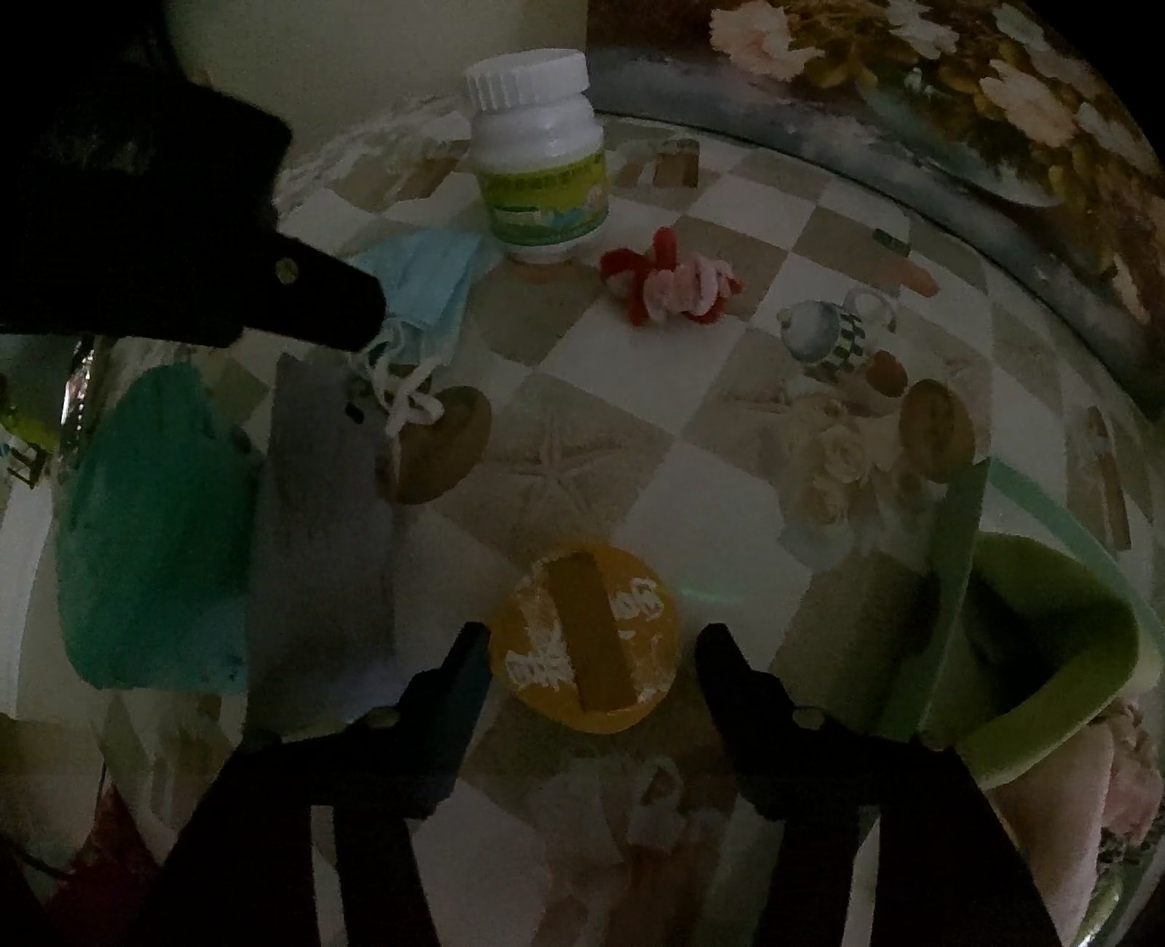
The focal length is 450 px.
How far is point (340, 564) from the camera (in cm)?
10.8
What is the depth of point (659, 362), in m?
0.165
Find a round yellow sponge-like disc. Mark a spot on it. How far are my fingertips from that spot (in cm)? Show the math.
Where the fingertips would meet: at (594, 636), depth: about 12.9 cm
Round yellow sponge-like disc: at (586, 637), depth: about 11.4 cm
Ahead = object depth - fingertip depth = 11.4 - 12.9 = -1.5 cm
Right of the fingertips: about -0.2 cm
Down from the fingertips: about -0.4 cm
Total distance = sqrt(ahead^2 + right^2 + down^2) = sqrt((-1.5)^2 + (-0.2)^2 + (-0.4)^2) = 1.6 cm
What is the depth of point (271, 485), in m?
0.091
